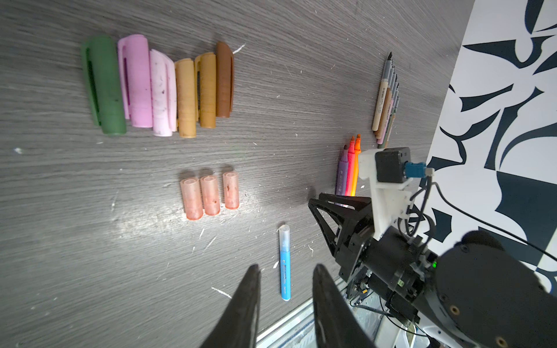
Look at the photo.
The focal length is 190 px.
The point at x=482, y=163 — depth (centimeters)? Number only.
58.0
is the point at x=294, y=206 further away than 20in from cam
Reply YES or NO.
NO
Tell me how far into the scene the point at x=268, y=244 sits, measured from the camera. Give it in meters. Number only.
0.275
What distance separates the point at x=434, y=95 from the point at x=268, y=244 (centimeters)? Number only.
57.2
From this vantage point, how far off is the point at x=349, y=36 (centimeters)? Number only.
26.9
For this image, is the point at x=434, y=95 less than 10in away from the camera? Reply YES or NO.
NO
